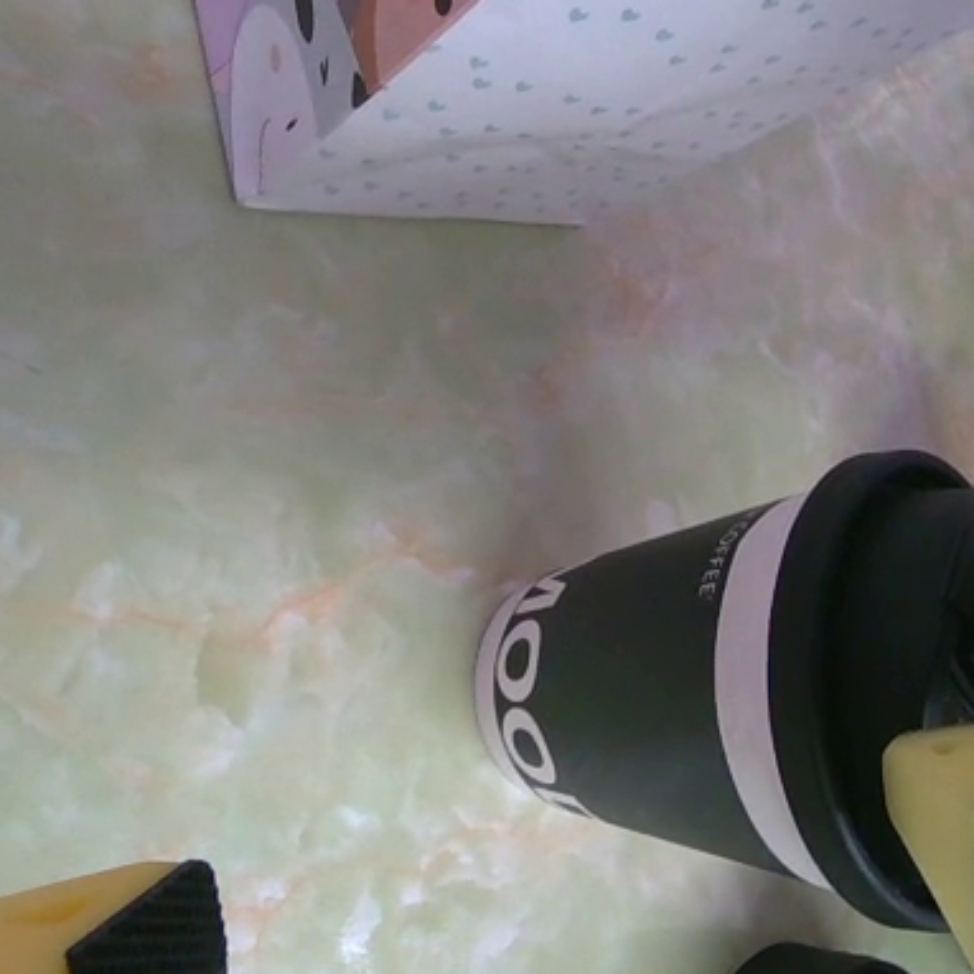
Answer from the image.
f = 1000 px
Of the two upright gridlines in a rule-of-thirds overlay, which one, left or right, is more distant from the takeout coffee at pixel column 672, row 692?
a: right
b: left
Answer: b
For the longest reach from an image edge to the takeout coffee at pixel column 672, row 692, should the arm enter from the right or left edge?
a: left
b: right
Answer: a
